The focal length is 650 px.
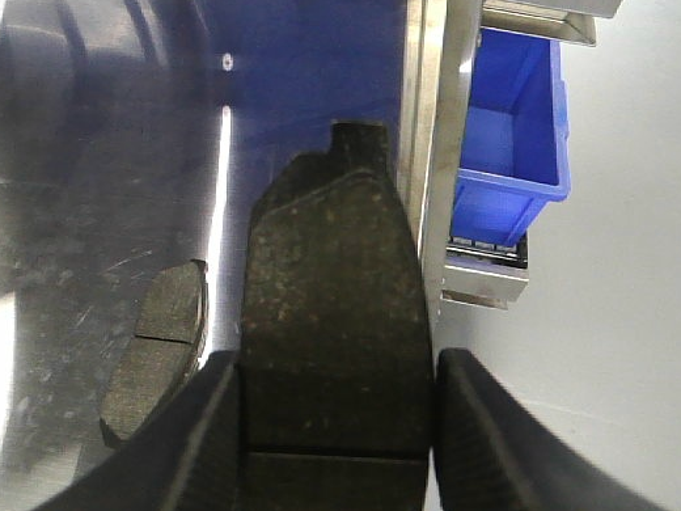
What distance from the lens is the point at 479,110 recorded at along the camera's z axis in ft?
4.311

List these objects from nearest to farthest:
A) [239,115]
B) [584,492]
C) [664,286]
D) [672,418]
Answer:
1. [584,492]
2. [239,115]
3. [672,418]
4. [664,286]

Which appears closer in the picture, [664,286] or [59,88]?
[59,88]

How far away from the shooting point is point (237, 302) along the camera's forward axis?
374mm

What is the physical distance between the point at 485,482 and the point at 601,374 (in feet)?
3.943

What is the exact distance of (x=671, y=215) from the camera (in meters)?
1.380

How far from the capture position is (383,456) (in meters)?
0.121

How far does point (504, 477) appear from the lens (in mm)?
82

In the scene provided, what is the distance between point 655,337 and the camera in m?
1.235

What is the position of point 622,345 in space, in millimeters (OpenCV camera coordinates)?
(519, 165, 1225)

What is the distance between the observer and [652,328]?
124.5 centimetres

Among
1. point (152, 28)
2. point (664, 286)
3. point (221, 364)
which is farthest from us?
point (664, 286)

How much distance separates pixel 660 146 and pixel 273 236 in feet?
5.135

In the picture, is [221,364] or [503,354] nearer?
[221,364]

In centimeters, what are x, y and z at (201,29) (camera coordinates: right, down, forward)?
(-10.9, -17.8, 51.4)

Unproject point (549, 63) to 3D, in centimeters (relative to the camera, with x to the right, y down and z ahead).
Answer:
(36.1, -33.2, 113.3)

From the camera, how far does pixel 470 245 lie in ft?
3.431

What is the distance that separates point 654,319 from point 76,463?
3.854 ft

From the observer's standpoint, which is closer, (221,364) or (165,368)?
(221,364)

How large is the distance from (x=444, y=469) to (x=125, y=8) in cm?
51.7

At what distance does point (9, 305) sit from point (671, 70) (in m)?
1.653

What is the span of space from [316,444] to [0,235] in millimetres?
353

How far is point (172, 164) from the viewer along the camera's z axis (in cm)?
43.6
